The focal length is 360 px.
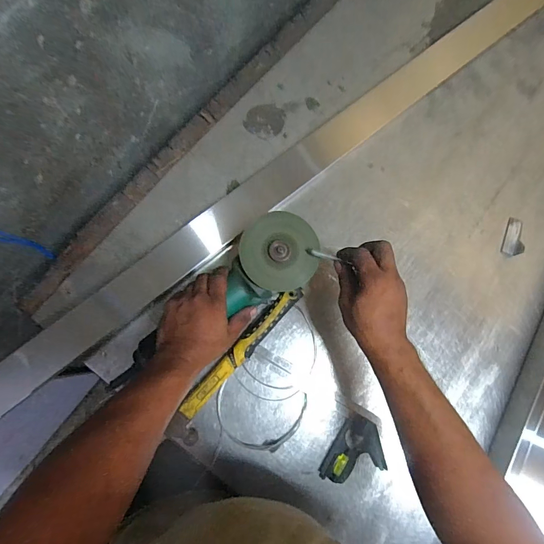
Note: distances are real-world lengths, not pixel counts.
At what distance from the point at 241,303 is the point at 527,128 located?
58.9 centimetres

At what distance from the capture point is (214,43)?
603 millimetres

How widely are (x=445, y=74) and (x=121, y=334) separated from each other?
673 mm

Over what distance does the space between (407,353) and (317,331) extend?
0.178 m

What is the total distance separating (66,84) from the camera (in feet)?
1.464

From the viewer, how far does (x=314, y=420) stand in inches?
20.27

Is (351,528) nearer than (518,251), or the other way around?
(351,528)

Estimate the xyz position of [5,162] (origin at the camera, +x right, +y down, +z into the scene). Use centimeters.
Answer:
(-30.1, -12.0, 44.5)

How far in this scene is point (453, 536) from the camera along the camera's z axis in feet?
0.990

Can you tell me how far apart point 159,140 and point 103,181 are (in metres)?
0.117

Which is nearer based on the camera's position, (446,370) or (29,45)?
(29,45)

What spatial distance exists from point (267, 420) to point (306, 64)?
57.5cm

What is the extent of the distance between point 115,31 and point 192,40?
13.7cm

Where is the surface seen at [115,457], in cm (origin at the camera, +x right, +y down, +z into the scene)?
(-13.2, 15.9, 30.0)

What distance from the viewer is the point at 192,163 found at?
0.584 metres

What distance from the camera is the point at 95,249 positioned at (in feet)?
1.847

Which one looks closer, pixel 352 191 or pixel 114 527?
pixel 114 527

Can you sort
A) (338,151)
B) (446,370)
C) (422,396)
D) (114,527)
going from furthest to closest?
(338,151)
(446,370)
(422,396)
(114,527)

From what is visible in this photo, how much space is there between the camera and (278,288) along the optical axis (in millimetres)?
476

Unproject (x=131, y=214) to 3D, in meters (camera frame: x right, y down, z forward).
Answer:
(-0.211, -0.084, 0.574)

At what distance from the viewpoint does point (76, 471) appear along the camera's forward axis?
28.4 centimetres

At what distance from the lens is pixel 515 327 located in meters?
0.559

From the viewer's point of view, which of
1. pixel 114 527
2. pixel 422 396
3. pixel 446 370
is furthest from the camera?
pixel 446 370
